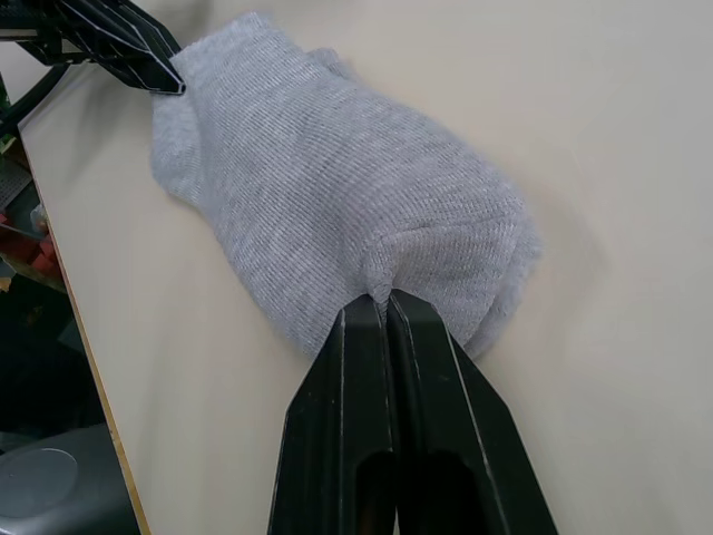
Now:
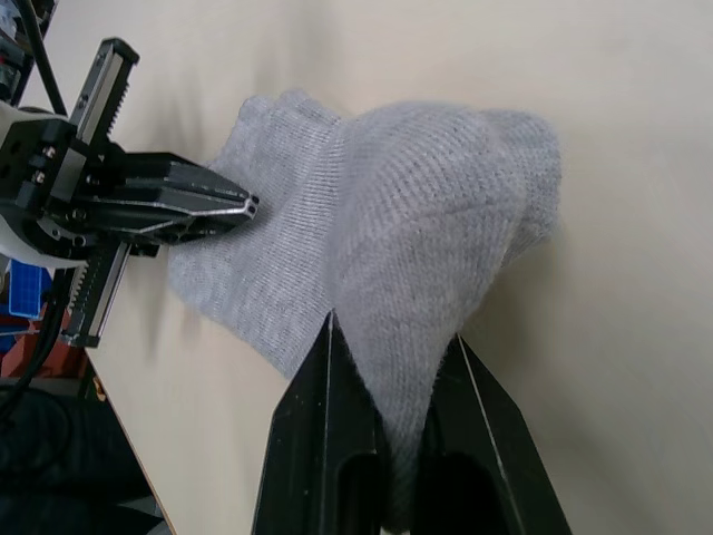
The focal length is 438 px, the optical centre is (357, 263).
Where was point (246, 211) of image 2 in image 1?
moved
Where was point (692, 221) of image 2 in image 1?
[697, 254]
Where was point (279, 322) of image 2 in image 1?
moved
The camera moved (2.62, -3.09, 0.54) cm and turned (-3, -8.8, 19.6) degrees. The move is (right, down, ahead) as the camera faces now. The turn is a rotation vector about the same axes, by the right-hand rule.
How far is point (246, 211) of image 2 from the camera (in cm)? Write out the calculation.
Match in image 1: it moved, so can't triangulate
Estimated depth ≈ 14.1 cm
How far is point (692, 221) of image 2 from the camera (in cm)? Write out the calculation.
Match in image 1: (697, 254)
Lens distortion: small
Without the rotation = (697, 254) rotated by (3, 8.8, -19.6) degrees = (792, 84)
Disparity in y = 84 − 221 = -137 px
Pixels from centre = 84 − 263 = -179 px
Depth = (focal length × move down − pixels from centre × move ahead) / disparity = (438 × (-3.09) − (-179) × 0.54) / (-137) = (-1353.42 − (-96.66)) / (-137) = -1256.76 / (-137) = 9.2 cm
